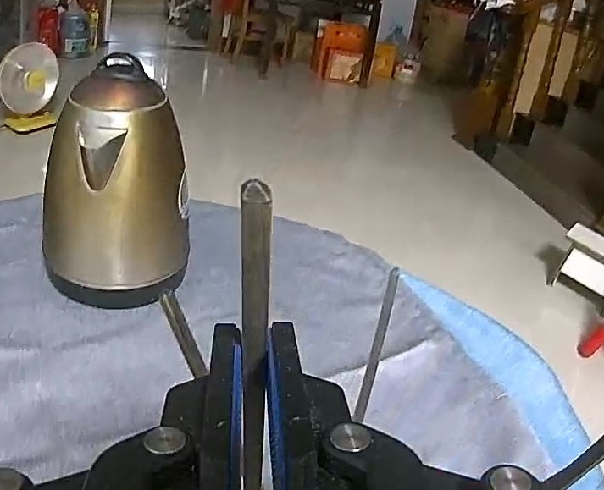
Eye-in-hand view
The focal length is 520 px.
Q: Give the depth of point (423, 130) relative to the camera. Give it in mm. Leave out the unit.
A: 3218
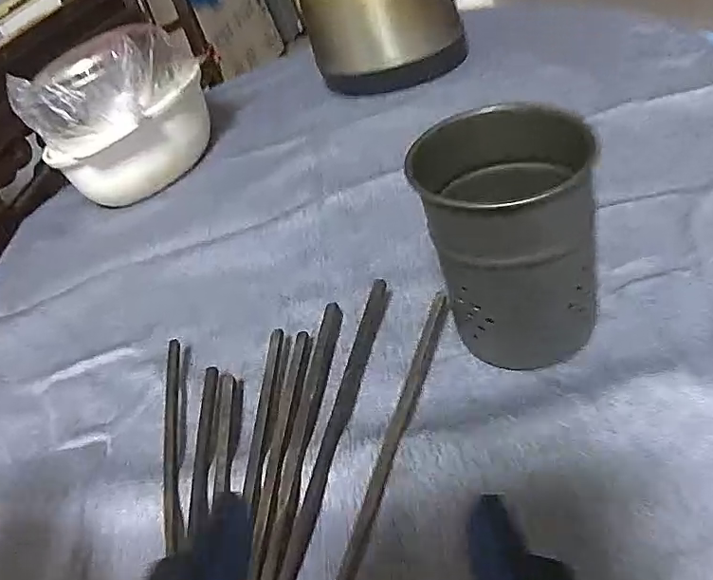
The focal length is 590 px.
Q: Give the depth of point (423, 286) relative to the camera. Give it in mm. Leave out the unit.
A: 330
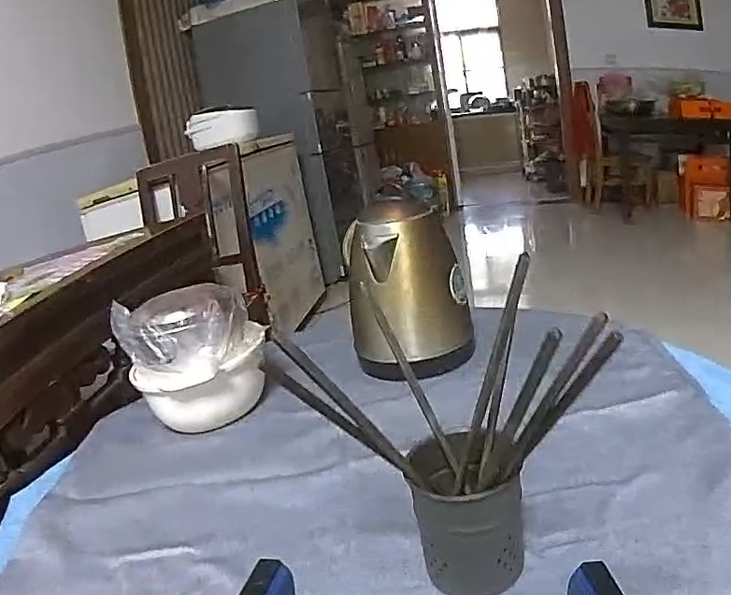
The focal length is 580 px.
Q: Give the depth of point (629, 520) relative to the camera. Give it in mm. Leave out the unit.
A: 395
